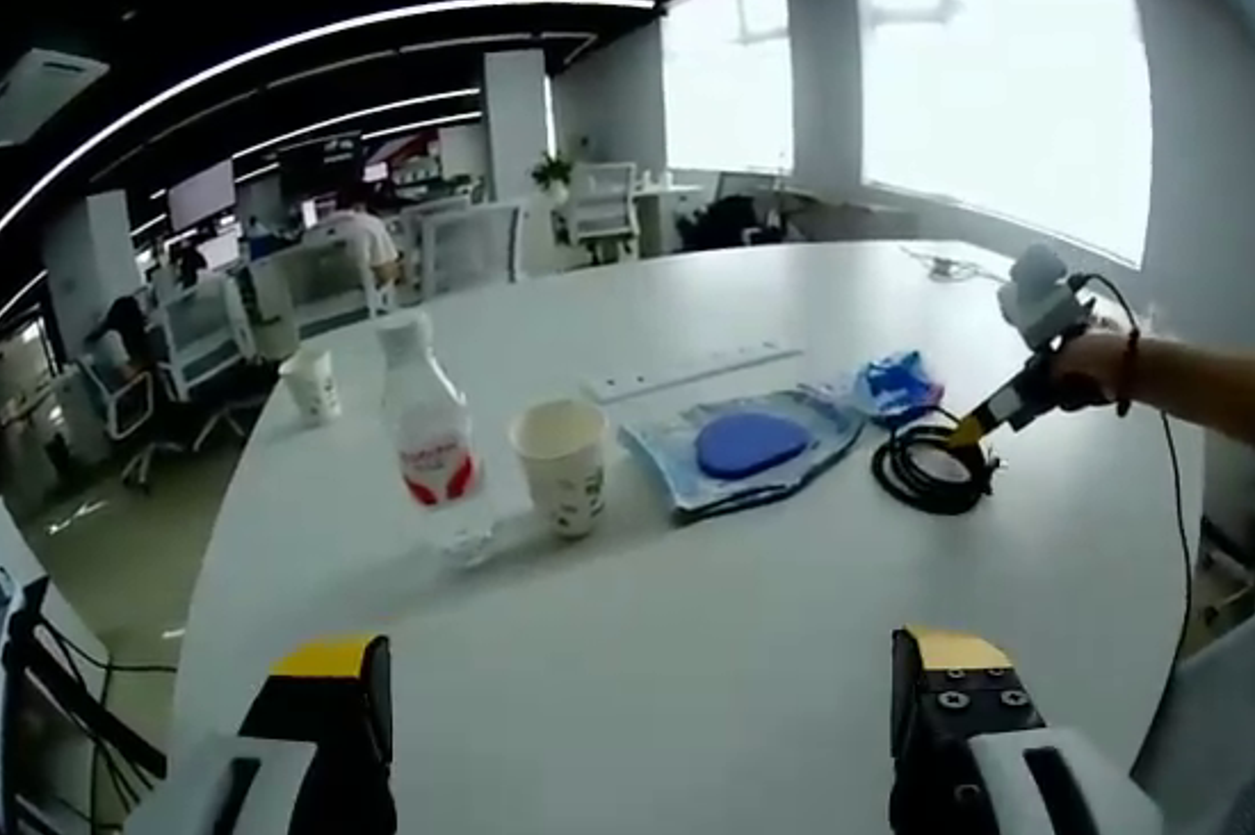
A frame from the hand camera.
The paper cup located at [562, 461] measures 55 millimetres across.
